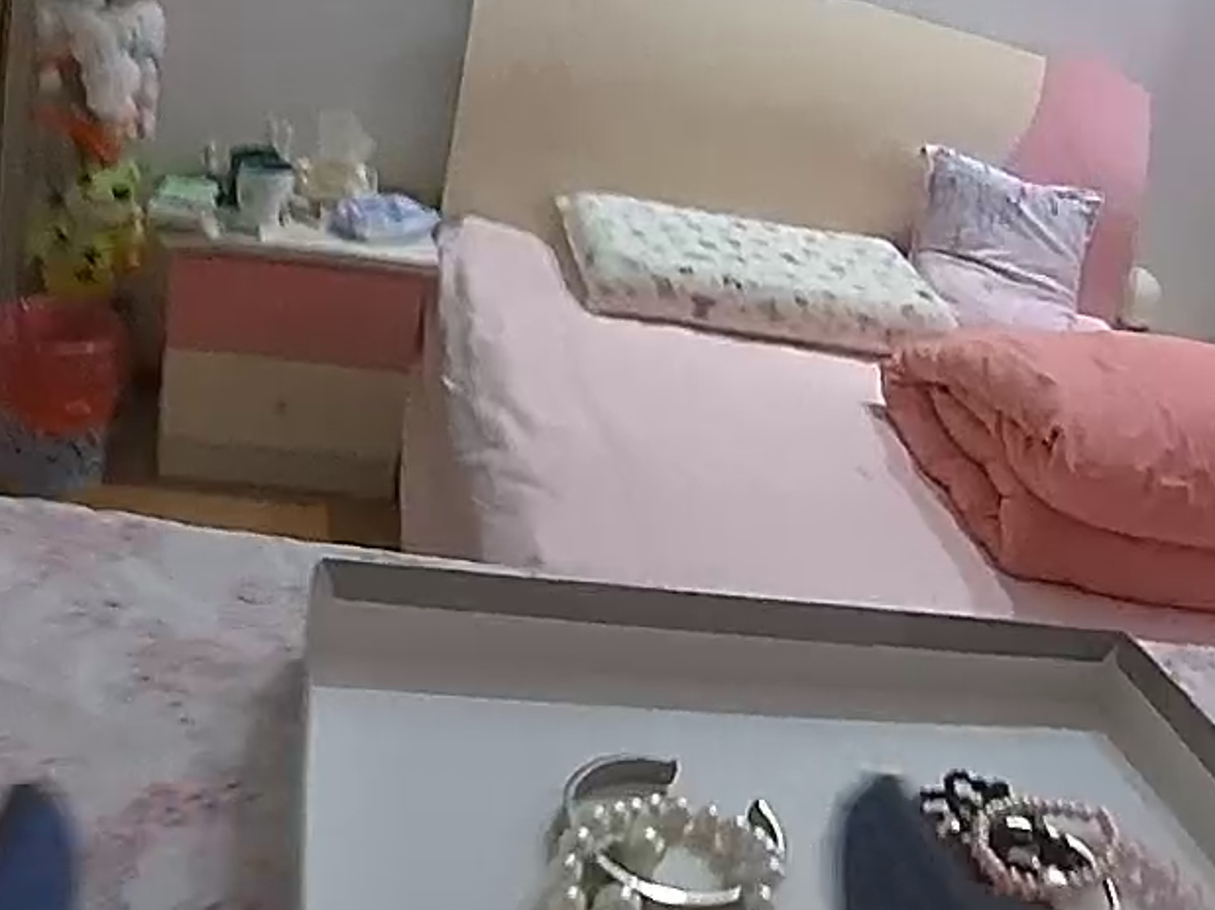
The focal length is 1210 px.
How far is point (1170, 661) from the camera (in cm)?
49.8
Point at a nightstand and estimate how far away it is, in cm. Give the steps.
Position in the image: (293, 335)
Edges: (281, 487), (303, 226)
Size in pixels = sqrt((303 - 281)^2 + (487 - 226)^2) = 262 px
Physical size: about 46.1 cm
Depth = focal length * physical size / size in pixels = 1210 * 46.1 / 262 = 212.9 cm
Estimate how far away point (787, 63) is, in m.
2.166
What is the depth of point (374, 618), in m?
0.401
